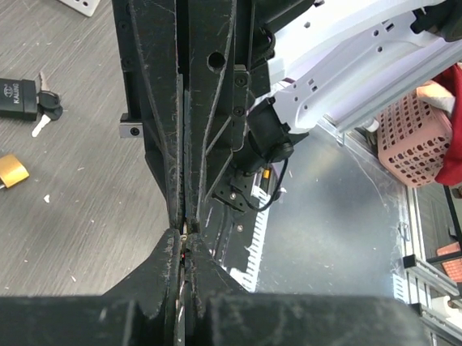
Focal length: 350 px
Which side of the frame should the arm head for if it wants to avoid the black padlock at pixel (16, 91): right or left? Right
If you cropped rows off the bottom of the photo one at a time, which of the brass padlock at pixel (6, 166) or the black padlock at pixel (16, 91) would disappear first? The brass padlock
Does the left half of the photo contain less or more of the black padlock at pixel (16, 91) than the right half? More
